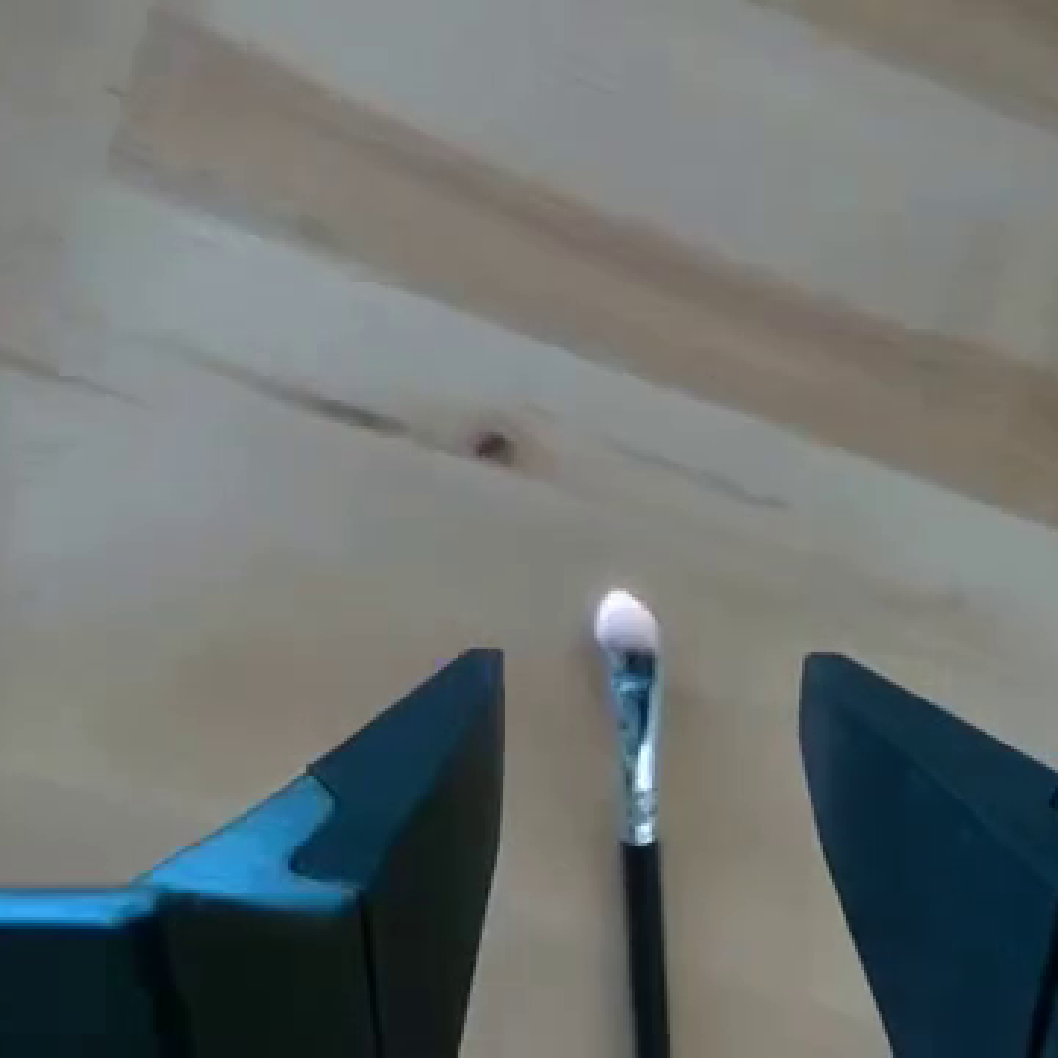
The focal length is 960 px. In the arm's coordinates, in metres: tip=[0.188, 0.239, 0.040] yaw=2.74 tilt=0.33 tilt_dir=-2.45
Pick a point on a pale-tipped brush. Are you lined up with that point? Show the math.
Pale-tipped brush: at (639, 809)
Where the gripper would land: (616, 653)
Gap right in the picture ≈ 0.004 m
Gap up in the picture ≈ -0.024 m
Picture right, in the arm's axes = (cos(yaw), sin(yaw)) = (cos(2.74), sin(2.74)) = (-0.920, 0.391)
Picture up, in the arm's axes = (-sin(yaw), cos(yaw)) = (-0.391, -0.920)
Move = gap right × picture right + gap up × picture up = 0.004 × (-0.920, 0.391) + (-0.024) × (-0.391, -0.920) = (0.006, 0.024) m
Goal = tip + move = (0.188, 0.239) + (0.006, 0.024) = (0.194, 0.263) m
Distance to move = √(0.006² + 0.024²) = 0.025 m
Lined up (within 0.02 m)? 0.025 ≥ 0.02, so no
